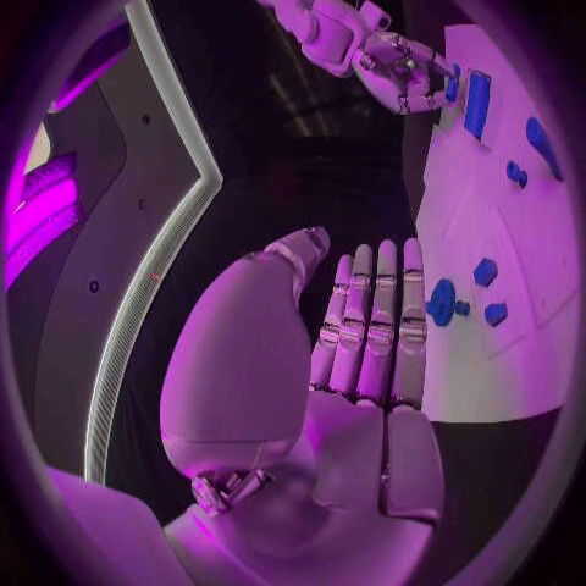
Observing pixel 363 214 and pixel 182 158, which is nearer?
pixel 363 214

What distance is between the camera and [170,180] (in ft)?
3.47

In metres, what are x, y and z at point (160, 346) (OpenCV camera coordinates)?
(-0.936, 0.307, 0.884)

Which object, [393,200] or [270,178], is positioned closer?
[393,200]

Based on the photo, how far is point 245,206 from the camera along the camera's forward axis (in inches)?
44.42

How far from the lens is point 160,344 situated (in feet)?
2.92

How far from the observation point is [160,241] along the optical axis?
42.17 inches

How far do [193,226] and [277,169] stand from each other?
0.86 m

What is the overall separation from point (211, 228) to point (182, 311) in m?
0.57

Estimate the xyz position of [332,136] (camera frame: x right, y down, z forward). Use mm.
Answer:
(259, -857, 917)

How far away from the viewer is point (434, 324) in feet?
0.72

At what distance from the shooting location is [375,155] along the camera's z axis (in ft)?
2.84

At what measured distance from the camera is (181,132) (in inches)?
39.76

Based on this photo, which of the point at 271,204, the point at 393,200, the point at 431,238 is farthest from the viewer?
the point at 271,204

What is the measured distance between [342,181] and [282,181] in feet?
1.47

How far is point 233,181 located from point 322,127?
0.93 m

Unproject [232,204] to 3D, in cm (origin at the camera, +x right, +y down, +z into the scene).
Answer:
(-51.3, -57.0, 121.4)

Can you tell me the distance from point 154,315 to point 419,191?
5.404ft

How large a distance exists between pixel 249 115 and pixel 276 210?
753mm

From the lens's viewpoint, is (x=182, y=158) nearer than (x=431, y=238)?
No

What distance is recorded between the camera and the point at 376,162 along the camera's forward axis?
0.89 metres

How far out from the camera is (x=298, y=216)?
0.91m

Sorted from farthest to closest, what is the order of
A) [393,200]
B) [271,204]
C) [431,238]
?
1. [271,204]
2. [393,200]
3. [431,238]
